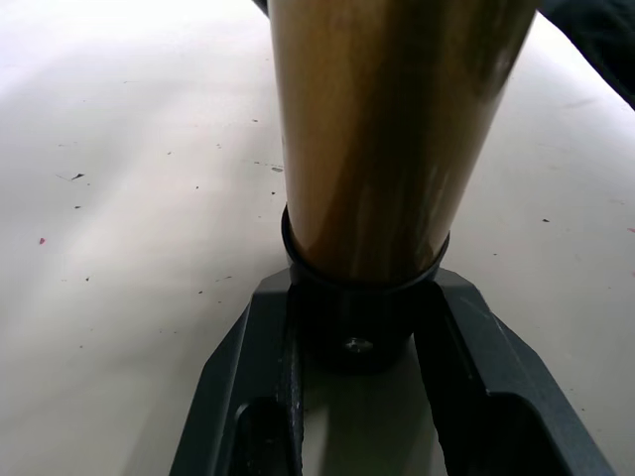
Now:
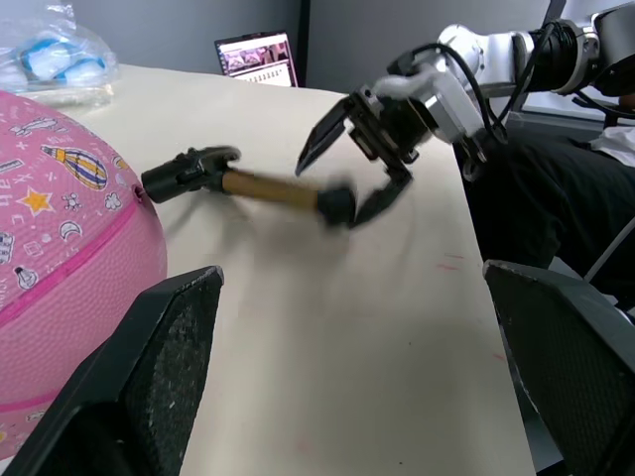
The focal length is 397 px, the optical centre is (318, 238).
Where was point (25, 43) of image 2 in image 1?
out of view
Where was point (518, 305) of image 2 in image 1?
on the gripper
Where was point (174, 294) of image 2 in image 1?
on the gripper
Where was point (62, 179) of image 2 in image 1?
out of view
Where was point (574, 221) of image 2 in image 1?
out of view
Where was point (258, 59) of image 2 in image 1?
out of view
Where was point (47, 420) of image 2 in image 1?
on the gripper
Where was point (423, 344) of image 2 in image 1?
out of view
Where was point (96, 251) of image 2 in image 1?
out of view
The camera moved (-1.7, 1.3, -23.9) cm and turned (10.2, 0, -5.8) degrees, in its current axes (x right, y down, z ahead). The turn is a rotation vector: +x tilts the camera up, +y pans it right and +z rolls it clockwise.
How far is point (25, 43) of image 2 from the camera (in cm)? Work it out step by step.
Match in image 1: out of view, so can't triangulate
Estimated depth ≈ 61.5 cm
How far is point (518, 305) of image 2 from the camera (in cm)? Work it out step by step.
Match in image 1: it moves with the camera, so can't triangulate
Estimated depth ≈ 8.7 cm
